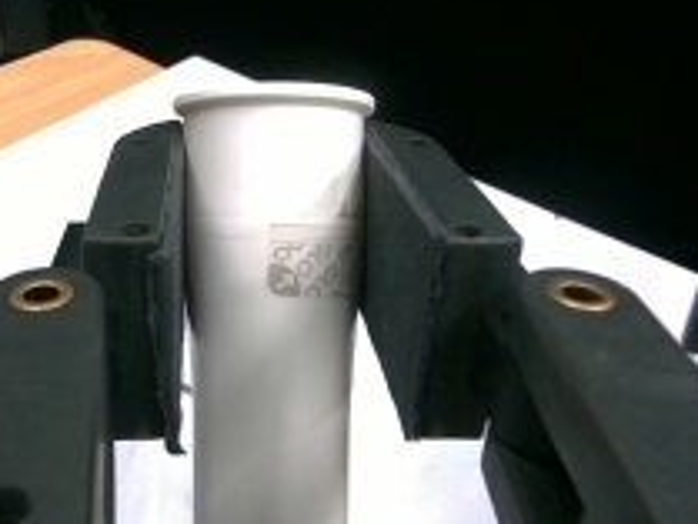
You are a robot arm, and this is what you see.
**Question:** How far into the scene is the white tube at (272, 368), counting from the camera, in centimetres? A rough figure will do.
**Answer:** 10 centimetres.

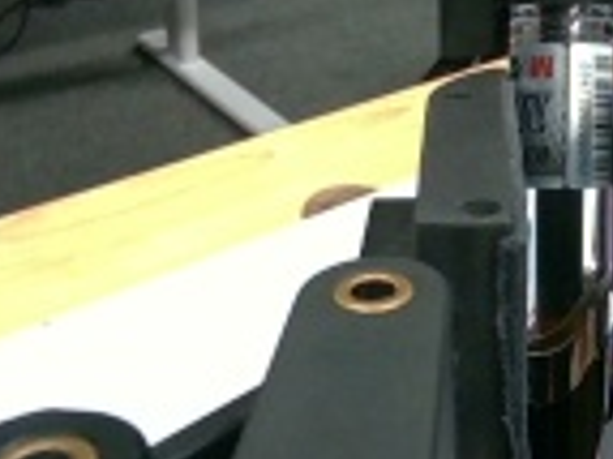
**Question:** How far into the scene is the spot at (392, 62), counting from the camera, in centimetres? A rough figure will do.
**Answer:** 197 centimetres.

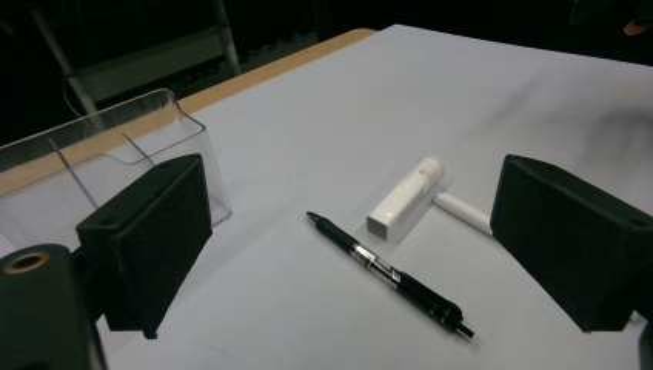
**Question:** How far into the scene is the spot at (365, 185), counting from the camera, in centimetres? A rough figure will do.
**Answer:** 31 centimetres.

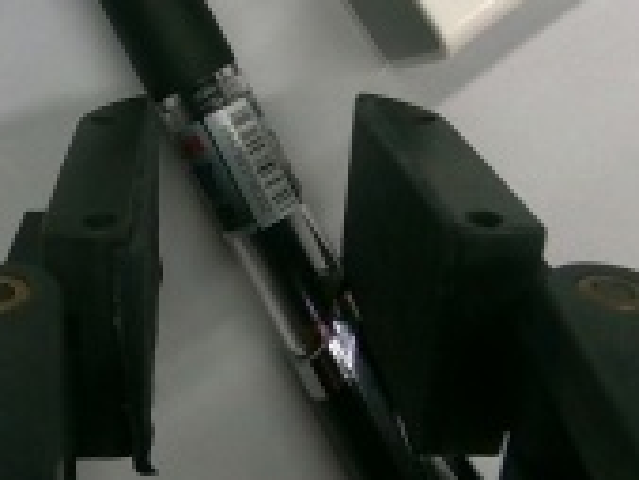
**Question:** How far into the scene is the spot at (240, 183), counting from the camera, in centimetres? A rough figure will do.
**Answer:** 9 centimetres.

